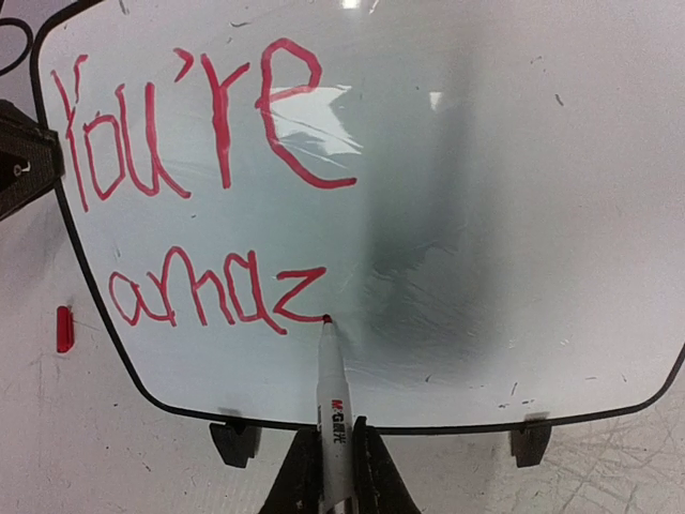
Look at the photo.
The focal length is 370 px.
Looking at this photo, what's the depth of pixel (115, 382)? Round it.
23 centimetres.
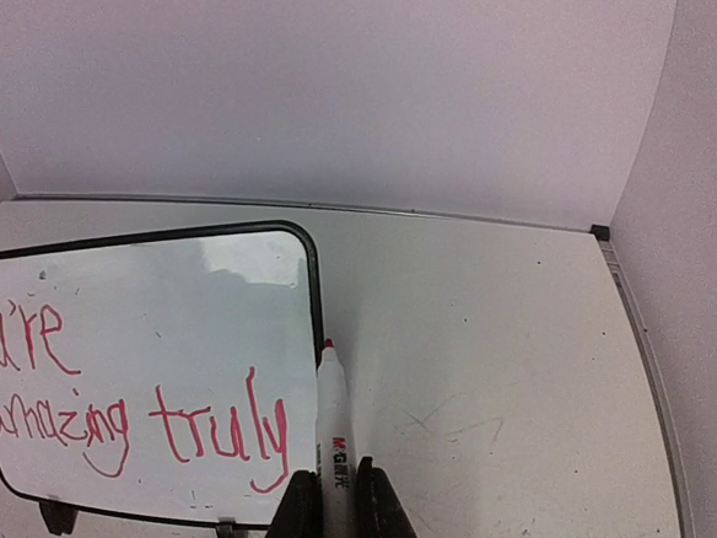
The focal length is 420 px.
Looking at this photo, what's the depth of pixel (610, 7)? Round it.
37 centimetres.
